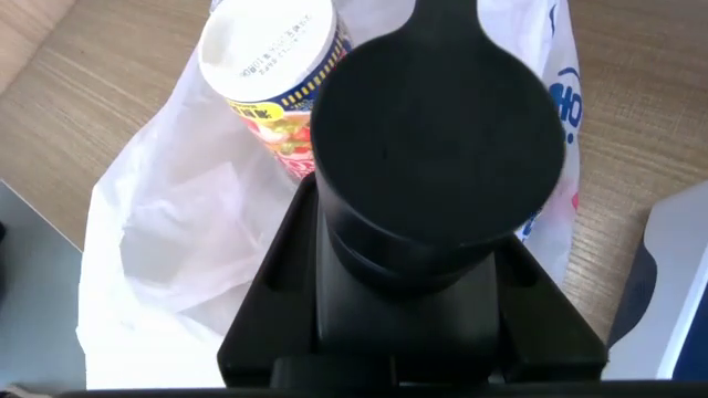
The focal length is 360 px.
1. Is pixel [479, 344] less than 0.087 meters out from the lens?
yep
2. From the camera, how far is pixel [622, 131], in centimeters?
Pixel [622, 131] sits about 21.0 centimeters away.
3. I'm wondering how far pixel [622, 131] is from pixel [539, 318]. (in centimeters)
I'd say 19.1 centimeters.
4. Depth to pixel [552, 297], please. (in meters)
0.080 meters from the camera.
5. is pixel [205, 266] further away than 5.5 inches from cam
yep
